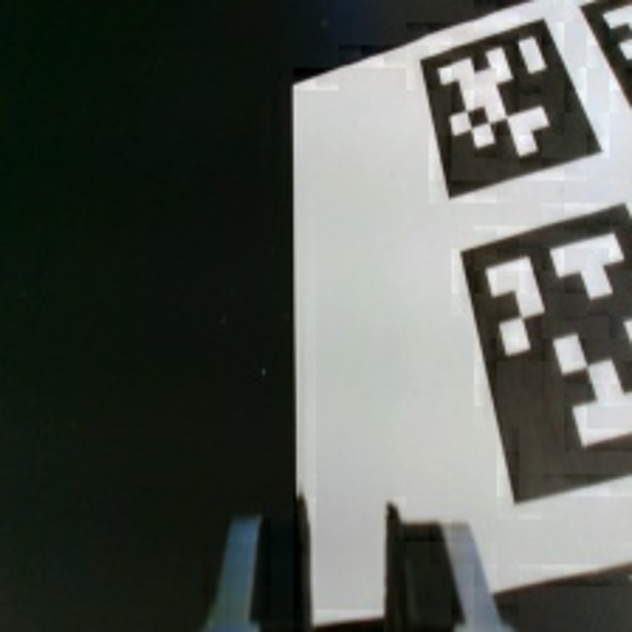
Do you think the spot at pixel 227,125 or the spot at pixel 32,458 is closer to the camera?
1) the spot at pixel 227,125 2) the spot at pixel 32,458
2)
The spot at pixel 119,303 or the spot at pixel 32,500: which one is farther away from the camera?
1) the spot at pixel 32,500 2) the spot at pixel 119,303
2)
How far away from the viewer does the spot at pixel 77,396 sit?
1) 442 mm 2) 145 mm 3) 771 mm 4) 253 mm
2)
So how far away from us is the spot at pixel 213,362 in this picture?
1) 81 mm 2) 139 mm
2)
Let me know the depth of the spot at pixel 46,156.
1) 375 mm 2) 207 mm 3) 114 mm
2)
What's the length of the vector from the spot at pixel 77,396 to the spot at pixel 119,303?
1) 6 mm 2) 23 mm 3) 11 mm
2)
